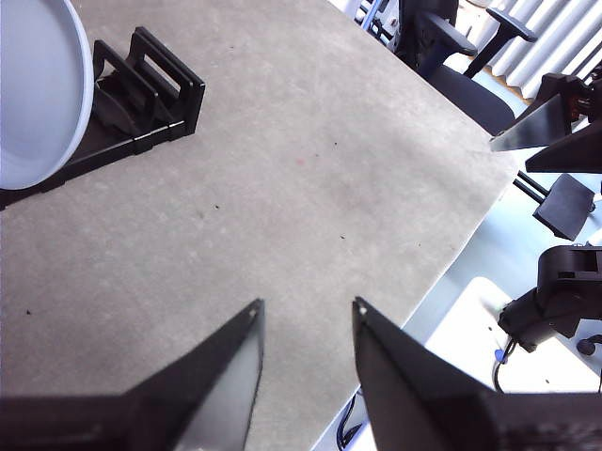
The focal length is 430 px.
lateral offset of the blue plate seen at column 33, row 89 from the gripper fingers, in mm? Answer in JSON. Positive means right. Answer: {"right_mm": -254}
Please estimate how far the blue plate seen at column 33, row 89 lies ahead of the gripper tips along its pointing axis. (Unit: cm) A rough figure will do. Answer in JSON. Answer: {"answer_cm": 30}
